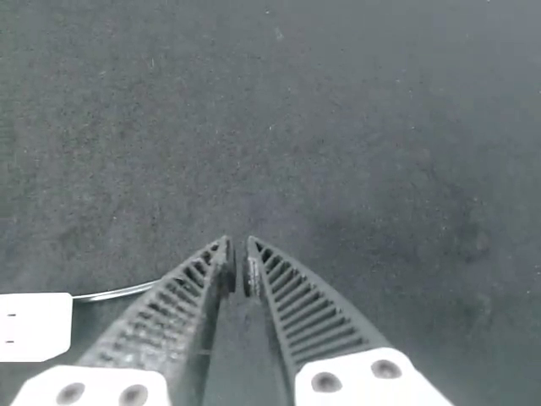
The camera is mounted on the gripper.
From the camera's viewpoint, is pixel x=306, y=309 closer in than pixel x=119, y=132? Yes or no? yes
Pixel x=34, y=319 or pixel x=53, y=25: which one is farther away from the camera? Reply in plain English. Pixel x=53, y=25 is more distant.
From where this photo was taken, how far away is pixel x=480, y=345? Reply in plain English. Depth: 19.8 centimeters.
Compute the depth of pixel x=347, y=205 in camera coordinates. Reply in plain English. About 23.0 centimeters from the camera.
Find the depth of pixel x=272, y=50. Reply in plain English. Roughly 28.0 centimeters from the viewpoint.
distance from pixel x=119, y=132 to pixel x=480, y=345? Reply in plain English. It's about 24.1 centimeters.
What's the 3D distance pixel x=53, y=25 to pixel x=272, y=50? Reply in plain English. They're about 16.3 centimeters apart.
